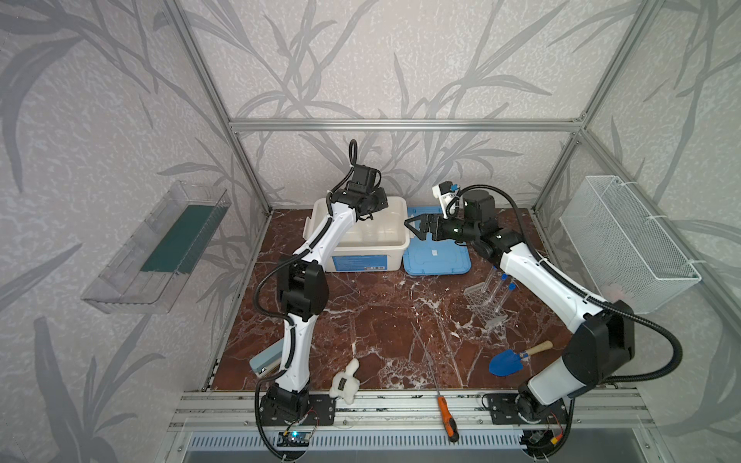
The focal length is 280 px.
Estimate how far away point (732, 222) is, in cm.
57.1
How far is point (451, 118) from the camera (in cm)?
97.5
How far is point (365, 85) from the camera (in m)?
0.891
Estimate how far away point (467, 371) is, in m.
0.815
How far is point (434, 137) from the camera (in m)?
1.037
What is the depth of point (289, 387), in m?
0.640
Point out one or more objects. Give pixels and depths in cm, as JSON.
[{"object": "clear plastic pipette", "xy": [428, 356], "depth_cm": 84.0}, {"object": "clear acrylic test tube rack", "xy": [480, 297], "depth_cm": 94.4}, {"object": "orange handled screwdriver", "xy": [450, 426], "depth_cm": 70.6}, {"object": "blue garden trowel wooden handle", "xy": [506, 362], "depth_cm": 84.1}, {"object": "white wire mesh basket", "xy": [640, 269], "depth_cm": 62.7}]
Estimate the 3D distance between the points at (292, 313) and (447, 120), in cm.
78.4
